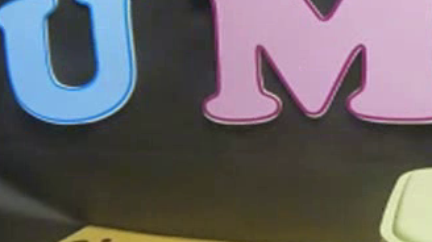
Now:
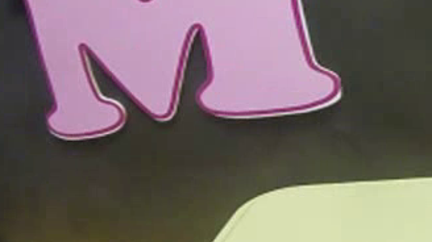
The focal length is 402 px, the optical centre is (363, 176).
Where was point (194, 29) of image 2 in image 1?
[358, 48]
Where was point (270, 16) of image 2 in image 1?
[419, 46]
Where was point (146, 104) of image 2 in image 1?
[303, 102]
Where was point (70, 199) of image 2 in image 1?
[189, 175]
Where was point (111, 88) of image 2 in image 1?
[275, 85]
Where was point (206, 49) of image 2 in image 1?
[364, 65]
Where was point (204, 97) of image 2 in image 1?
[353, 102]
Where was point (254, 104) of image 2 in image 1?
[392, 112]
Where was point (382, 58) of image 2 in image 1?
out of view
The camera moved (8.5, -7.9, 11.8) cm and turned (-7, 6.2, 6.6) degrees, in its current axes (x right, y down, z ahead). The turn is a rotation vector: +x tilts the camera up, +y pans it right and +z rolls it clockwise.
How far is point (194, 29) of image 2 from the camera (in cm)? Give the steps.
In image 1: (358, 48)
Lens distortion: too large to triangulate
Depth ≈ 35.3 cm
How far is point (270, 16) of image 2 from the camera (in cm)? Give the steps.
In image 1: (419, 46)
Lens distortion: too large to triangulate
Depth ≈ 35.5 cm
